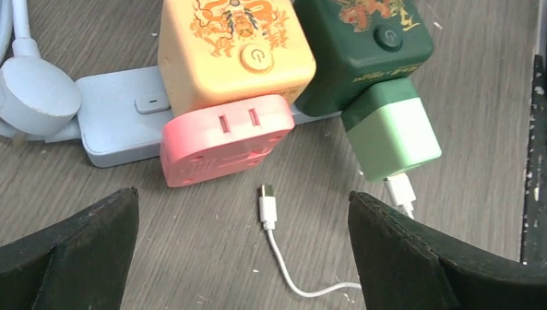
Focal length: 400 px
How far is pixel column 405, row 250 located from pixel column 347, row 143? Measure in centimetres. About 17cm.
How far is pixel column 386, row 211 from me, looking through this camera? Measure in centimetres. About 12cm.
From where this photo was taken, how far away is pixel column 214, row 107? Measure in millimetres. About 157mm.
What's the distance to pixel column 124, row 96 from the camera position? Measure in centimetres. About 20cm.
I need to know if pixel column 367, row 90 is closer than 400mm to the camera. Yes.
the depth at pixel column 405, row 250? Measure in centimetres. About 10cm.
